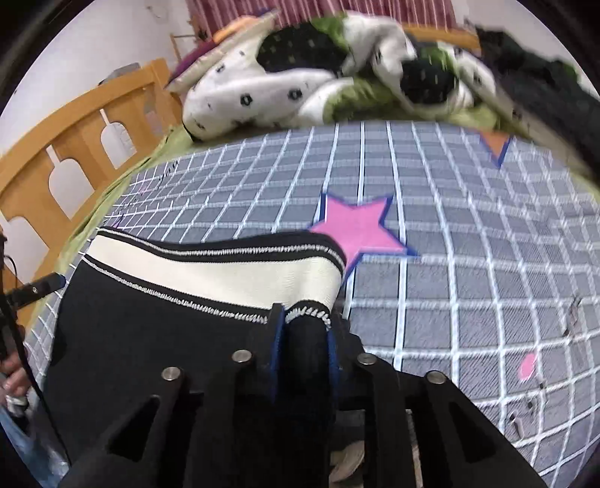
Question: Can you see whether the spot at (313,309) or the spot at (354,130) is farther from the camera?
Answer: spot at (354,130)

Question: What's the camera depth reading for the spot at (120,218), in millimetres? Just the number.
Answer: 381

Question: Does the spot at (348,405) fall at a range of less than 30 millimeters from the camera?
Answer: nope

